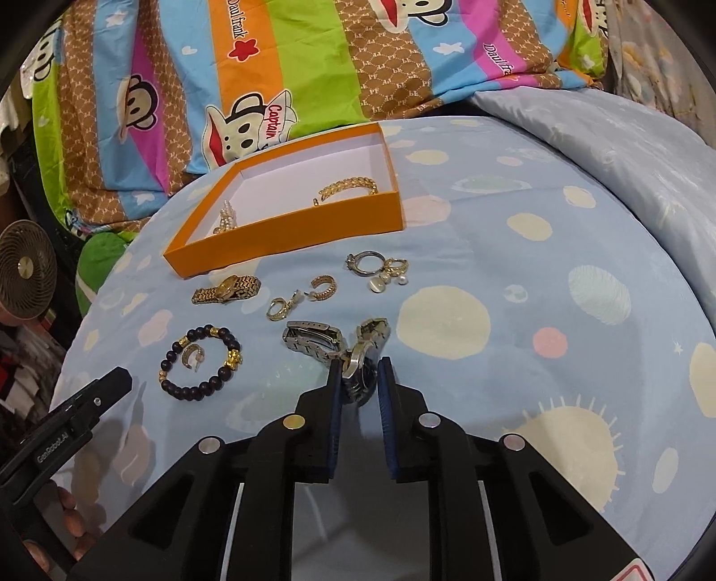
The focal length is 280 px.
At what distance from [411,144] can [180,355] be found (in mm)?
333

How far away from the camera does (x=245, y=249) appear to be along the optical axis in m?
0.197

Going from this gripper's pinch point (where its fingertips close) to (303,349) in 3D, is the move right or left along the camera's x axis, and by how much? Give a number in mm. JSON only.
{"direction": "left", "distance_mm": 30}

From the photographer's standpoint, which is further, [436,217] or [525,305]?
[436,217]

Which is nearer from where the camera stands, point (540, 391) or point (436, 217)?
point (540, 391)

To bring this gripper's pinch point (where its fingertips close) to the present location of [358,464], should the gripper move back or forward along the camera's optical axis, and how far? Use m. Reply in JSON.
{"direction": "back", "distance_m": 0.028}

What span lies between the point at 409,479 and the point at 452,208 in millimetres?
188

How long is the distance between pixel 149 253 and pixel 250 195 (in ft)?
0.539

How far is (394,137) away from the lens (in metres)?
0.332

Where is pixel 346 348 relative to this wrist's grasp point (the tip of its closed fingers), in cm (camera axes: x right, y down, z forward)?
(-0.8, -1.3, 0.6)

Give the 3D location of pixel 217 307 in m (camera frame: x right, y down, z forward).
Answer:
(-0.103, 0.005, 0.183)

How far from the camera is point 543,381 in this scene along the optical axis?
0.338ft

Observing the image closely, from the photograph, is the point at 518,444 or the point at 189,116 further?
the point at 189,116

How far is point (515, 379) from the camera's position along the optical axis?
10.8cm

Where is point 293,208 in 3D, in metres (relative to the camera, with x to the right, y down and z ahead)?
(-0.063, -0.087, 0.248)

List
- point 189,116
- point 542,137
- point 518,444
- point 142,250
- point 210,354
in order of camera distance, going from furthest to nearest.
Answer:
point 189,116 → point 142,250 → point 542,137 → point 210,354 → point 518,444

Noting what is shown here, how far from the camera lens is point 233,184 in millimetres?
321

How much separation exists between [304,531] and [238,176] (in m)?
0.394

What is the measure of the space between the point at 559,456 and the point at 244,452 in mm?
120

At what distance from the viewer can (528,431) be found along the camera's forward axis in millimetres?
92

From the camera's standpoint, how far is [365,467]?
0.100 metres

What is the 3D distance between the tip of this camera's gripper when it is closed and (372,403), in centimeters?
1.5

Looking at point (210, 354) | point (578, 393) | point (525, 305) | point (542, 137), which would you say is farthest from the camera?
point (542, 137)

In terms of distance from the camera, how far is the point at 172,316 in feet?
0.625

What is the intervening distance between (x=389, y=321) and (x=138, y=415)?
0.184m

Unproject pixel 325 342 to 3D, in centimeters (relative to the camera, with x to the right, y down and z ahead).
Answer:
(-1.8, 2.1, 13.8)

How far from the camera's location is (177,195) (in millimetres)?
436
